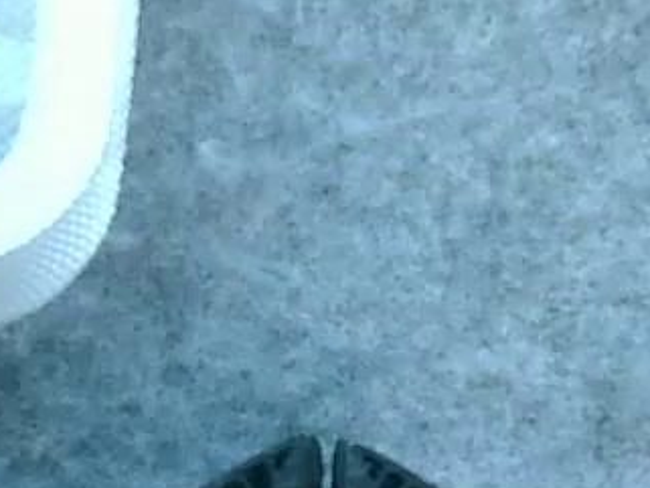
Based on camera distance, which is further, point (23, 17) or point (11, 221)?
point (23, 17)

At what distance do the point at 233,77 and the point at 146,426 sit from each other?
0.058 metres

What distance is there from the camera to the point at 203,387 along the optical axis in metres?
0.142

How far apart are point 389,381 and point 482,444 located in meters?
0.017

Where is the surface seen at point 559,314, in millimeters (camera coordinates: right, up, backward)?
(37, -11, -141)

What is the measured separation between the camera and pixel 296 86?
0.152 m

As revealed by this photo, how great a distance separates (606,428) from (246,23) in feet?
0.288

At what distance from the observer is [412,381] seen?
14.0cm

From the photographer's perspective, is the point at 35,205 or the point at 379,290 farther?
the point at 379,290

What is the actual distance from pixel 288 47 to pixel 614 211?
60 mm

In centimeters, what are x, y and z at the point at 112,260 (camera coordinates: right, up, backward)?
(-3.4, -0.3, -14.8)

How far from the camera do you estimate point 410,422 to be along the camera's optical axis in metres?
0.139

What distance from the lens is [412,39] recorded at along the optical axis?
15.3 centimetres

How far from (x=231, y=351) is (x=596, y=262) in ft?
0.194

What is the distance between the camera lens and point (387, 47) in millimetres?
152

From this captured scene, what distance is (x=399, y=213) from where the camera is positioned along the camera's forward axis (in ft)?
0.479

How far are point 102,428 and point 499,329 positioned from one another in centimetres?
6.3

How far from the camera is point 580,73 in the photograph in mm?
149

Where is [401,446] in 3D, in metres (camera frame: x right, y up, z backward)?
(0.012, -0.031, -0.138)

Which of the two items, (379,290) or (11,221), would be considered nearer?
(11,221)

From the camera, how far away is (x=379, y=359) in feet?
0.463
